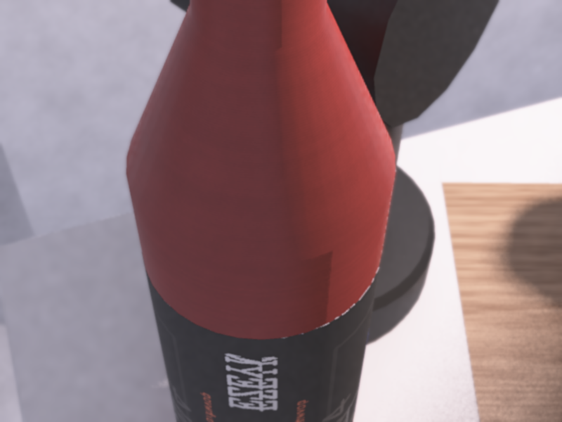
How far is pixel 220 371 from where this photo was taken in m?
0.253

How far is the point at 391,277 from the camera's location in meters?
0.389

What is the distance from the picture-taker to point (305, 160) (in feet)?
0.645

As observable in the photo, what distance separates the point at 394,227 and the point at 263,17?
24.6 centimetres

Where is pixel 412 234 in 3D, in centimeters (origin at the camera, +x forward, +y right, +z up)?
(40.6, 6.5, -1.2)

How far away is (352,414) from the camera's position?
0.322 meters

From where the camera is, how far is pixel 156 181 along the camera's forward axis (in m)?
0.210

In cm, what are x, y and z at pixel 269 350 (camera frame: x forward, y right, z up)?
(24.0, -0.3, -4.1)

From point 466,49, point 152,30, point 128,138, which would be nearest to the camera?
point 466,49

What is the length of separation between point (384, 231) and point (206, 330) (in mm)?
59

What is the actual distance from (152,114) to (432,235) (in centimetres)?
22.9

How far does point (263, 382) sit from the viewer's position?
25.5 centimetres

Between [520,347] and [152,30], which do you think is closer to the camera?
[520,347]

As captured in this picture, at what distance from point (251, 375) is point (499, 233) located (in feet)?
0.789

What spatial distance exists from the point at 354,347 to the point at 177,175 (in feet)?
0.318

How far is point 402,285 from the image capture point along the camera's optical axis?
388 mm

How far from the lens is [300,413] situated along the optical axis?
10.87 inches

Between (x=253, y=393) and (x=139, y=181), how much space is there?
0.276 feet

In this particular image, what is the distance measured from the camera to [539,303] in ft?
1.383

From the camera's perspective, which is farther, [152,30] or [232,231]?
[152,30]

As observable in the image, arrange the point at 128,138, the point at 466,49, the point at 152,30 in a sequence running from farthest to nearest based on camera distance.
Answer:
1. the point at 128,138
2. the point at 152,30
3. the point at 466,49

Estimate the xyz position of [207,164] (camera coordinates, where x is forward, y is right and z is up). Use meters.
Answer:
(0.197, -0.018, 0.011)
